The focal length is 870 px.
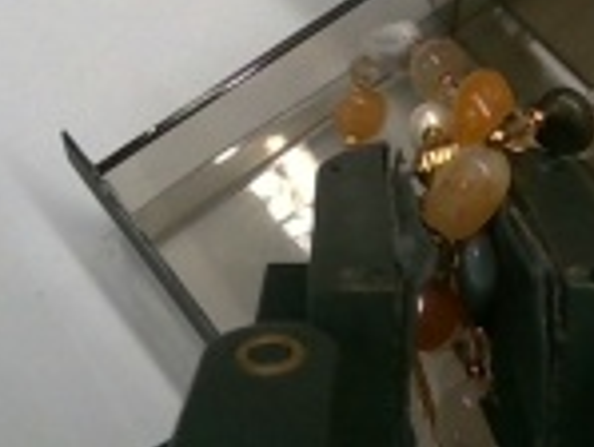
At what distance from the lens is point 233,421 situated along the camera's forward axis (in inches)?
2.49

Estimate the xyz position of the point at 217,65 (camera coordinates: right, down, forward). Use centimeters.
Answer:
(-1.4, -2.8, 15.4)

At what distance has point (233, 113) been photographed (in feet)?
0.422

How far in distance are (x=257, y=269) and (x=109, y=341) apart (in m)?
0.024

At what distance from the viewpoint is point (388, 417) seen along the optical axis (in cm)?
7.5

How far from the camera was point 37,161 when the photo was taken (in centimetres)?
14.6

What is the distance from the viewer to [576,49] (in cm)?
13.7

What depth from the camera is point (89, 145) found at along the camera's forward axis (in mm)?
147

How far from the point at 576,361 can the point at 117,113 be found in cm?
10.0

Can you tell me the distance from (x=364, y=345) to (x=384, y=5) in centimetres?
7.0

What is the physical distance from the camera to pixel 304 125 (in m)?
0.141

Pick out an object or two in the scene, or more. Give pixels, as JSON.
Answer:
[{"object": "bead bracelet", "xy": [468, 177]}]

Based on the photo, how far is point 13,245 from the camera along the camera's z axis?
5.54 inches

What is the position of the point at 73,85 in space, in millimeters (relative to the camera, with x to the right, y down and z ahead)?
(-38, -24, 152)

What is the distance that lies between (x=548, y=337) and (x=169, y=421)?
0.072 metres
